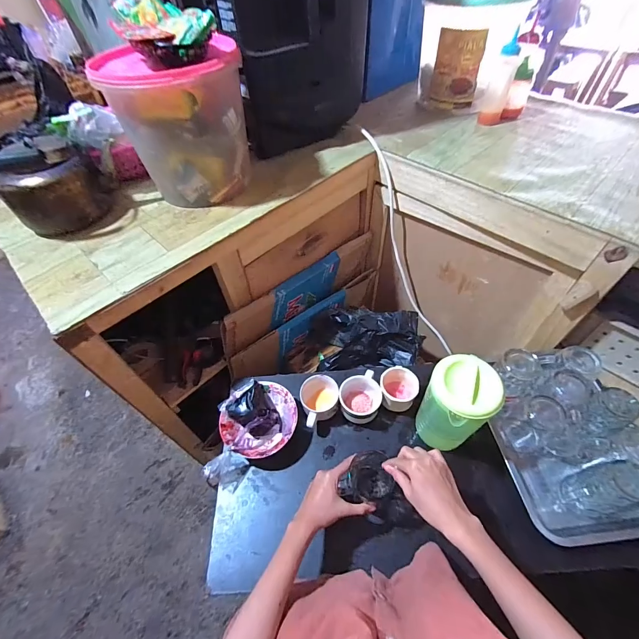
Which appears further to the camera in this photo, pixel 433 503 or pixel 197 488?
pixel 197 488

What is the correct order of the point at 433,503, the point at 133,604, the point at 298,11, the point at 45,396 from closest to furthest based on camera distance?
the point at 433,503 → the point at 298,11 → the point at 133,604 → the point at 45,396

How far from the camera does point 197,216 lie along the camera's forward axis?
0.668 meters

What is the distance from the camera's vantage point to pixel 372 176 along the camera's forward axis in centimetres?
85.2

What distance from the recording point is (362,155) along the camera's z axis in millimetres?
783

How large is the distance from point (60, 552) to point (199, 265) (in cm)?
122.9

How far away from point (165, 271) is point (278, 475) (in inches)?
17.35

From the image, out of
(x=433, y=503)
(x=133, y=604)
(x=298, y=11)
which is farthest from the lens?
(x=133, y=604)

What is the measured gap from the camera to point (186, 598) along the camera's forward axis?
107.5cm

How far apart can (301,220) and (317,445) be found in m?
0.497

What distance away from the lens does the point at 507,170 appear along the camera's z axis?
2.333 ft

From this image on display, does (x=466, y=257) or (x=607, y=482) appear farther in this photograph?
(x=466, y=257)

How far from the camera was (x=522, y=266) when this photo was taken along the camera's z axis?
29.27 inches

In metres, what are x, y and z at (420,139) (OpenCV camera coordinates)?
(0.257, -0.457, 0.823)

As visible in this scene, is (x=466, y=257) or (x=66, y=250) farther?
(x=466, y=257)

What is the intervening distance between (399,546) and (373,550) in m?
0.047

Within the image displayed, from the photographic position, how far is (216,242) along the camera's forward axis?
0.612 m

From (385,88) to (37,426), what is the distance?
190.1 centimetres

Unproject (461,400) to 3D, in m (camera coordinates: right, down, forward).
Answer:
(0.224, 0.127, 0.511)

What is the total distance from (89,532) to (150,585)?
29.2 cm

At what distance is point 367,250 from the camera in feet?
3.132

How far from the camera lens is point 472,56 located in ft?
2.607

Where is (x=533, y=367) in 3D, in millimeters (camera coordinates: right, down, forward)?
(408, 91, 617)
